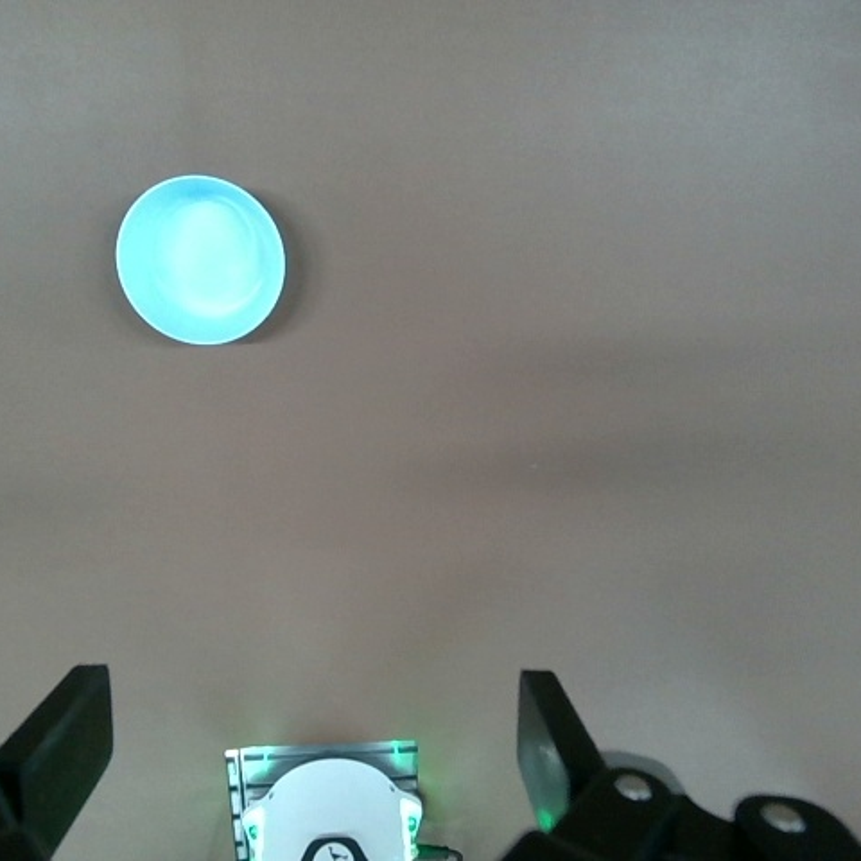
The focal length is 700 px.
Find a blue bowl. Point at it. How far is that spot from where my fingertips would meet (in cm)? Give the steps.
Where the fingertips would meet: pixel (321, 686), depth ≈ 16.4 cm
Blue bowl: pixel (201, 260), depth ≈ 53.9 cm
Forward = object depth − fingertip depth = 53.9 − 16.4 = 37.5 cm
Right of the fingertips ≈ -11.8 cm
Down from the fingertips ≈ -19.4 cm
Straight-line distance = √(forward² + right² + down²) = √(37.5² + (-11.8)² + (-19.4)²) = 43.8 cm
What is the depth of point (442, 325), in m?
0.572
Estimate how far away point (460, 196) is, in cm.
54.0
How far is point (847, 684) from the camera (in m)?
0.727
